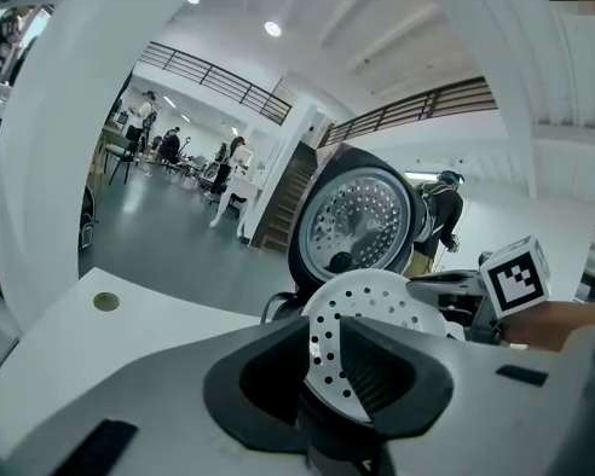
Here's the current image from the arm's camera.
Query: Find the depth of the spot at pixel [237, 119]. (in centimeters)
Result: ~478.6 cm.
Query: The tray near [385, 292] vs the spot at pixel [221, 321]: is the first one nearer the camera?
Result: Yes.
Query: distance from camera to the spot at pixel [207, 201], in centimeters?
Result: ~344.2 cm.
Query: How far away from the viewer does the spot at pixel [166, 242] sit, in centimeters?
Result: ~170.6 cm.
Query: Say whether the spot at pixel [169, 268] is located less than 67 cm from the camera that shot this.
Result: No.
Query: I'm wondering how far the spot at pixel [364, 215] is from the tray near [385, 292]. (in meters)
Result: ~0.138 m.
